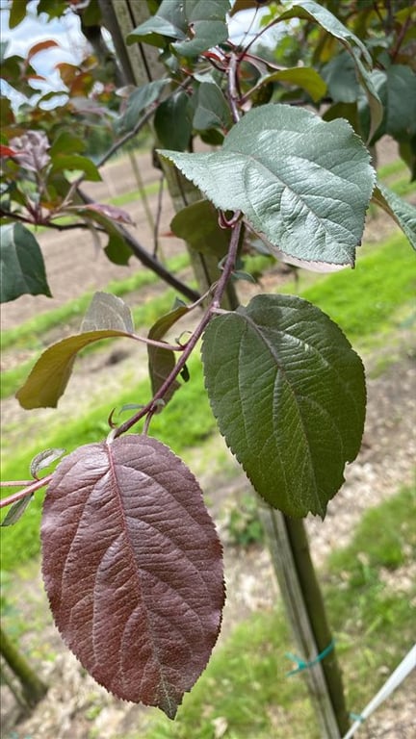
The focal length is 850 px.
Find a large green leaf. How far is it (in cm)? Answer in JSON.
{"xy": [285, 399], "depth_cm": 32.2}
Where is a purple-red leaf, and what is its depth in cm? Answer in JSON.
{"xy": [132, 568], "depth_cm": 28.6}
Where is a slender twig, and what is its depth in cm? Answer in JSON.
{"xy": [194, 337], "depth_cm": 32.6}
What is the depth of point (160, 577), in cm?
28.7
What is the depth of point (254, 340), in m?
0.331
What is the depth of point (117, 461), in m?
0.306
